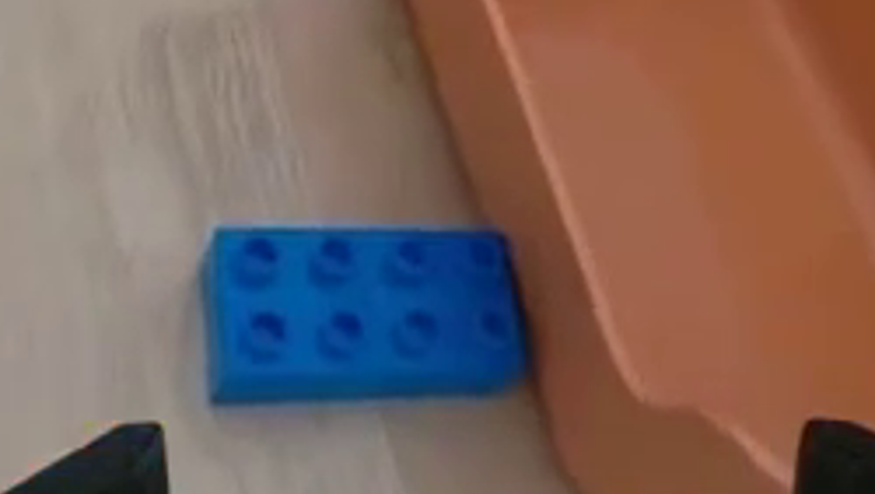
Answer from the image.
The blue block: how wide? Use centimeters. 3.4cm
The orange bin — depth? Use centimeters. 30.3cm
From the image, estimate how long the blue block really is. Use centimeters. 6.4cm
